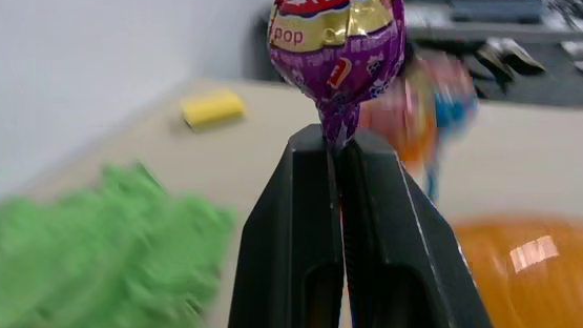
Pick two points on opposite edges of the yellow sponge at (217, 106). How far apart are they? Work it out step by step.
Actual size ~ 9.9 cm
Opposite edges: (184, 115), (241, 101)
Apparent size = sqrt((241 - 184)**2 + (115 - 101)**2) = 59 px
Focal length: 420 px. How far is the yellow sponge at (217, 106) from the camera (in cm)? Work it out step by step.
Depth = focal length * actual size / apparent size = 420 * 9.9 / 59 = 70.5 cm
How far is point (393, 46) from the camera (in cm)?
8.3
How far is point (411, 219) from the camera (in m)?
0.07
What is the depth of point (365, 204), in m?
0.07
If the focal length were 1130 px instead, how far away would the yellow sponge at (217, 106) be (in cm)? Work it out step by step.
Depth = focal length * actual size / apparent size = 1130 * 9.9 / 59 = 189.6 cm
